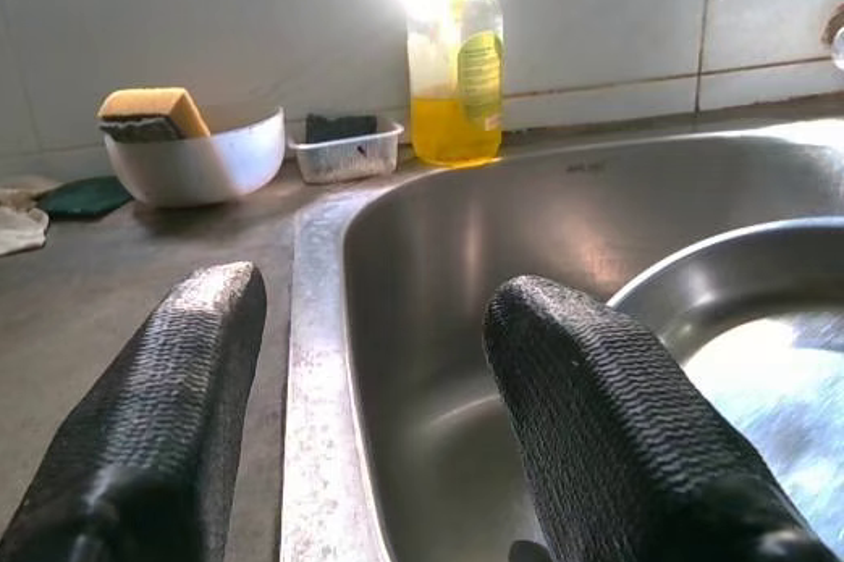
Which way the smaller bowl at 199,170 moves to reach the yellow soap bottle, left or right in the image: right.
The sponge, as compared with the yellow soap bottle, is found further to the left in the image.
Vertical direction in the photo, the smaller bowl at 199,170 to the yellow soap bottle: up.
